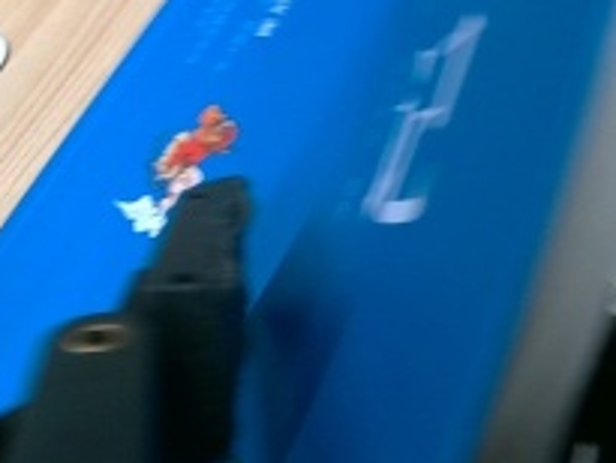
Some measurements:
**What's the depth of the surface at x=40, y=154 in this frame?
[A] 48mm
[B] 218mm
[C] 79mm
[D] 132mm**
B

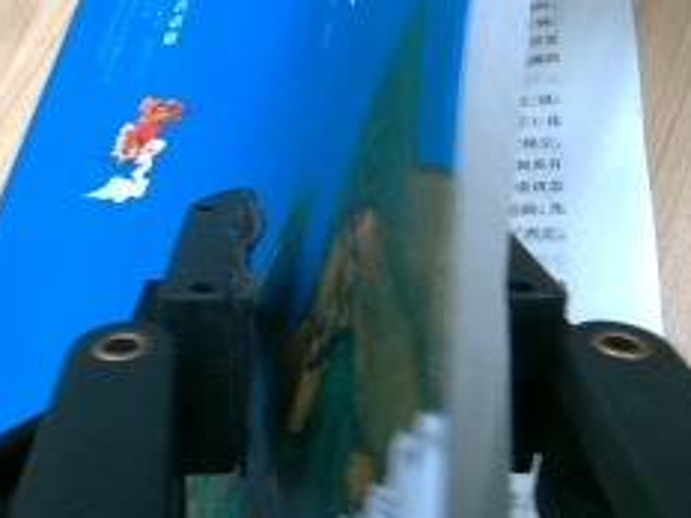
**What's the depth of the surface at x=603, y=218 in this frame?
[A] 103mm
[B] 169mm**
B

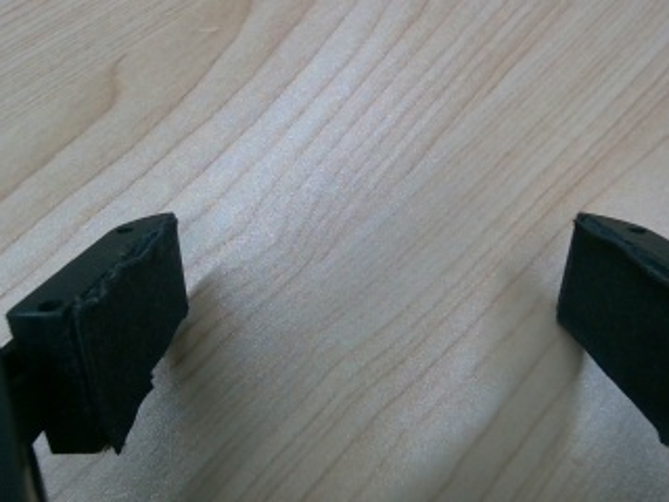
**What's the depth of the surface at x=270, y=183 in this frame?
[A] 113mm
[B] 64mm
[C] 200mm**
A

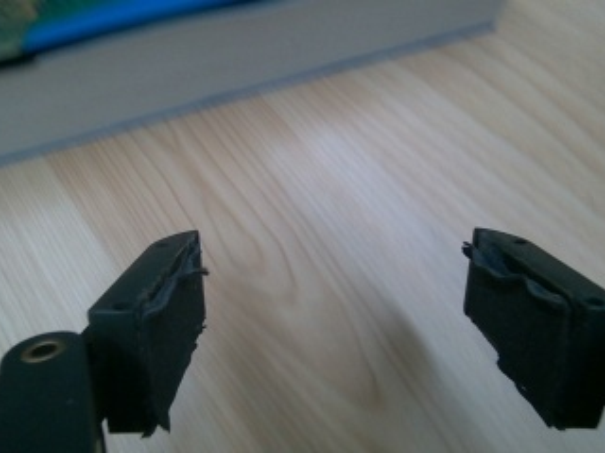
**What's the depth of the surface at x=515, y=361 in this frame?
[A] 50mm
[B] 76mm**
B

